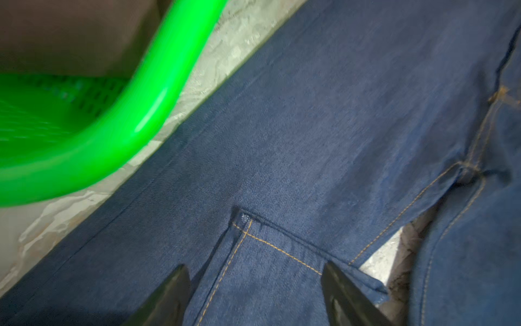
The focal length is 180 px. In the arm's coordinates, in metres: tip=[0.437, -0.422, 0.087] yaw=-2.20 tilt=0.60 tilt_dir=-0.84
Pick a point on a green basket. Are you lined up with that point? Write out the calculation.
Green basket: at (46, 116)
Going straight down, the gripper lands at: (242, 241)
Error right in the image: about -0.145 m
Error up in the image: about 0.092 m
Image right, in the arm's axes = (cos(yaw), sin(yaw)) = (cos(-2.20), sin(-2.20)) = (-0.589, -0.808)
Image up, in the arm's axes = (-sin(yaw), cos(yaw)) = (0.808, -0.589)
Move = error right * image right + error up * image up = -0.145 * (-0.589, -0.808) + 0.092 * (0.808, -0.589) = (0.160, 0.063) m
Target = tip + move = (0.437, -0.422) + (0.160, 0.063) = (0.597, -0.359) m
Distance to move = sqrt(0.160^2 + 0.063^2) = 0.172 m
Lined up (within 0.02 m)? 0.172 >= 0.02, so no
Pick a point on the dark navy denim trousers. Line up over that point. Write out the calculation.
Dark navy denim trousers: at (364, 121)
Going straight down, the gripper lands at: (242, 241)
Error right in the image: about 0.127 m
Error up in the image: about 0.106 m
Image right, in the arm's axes = (cos(yaw), sin(yaw)) = (cos(-2.20), sin(-2.20)) = (-0.589, -0.808)
Image up, in the arm's axes = (-sin(yaw), cos(yaw)) = (0.808, -0.589)
Move = error right * image right + error up * image up = 0.127 * (-0.589, -0.808) + 0.106 * (0.808, -0.589) = (0.011, -0.165) m
Target = tip + move = (0.437, -0.422) + (0.011, -0.165) = (0.448, -0.587) m
Distance to move = sqrt(0.011^2 + (-0.165)^2) = 0.165 m
Lined up before the move (within 0.02 m)? 0.165 >= 0.02, so no
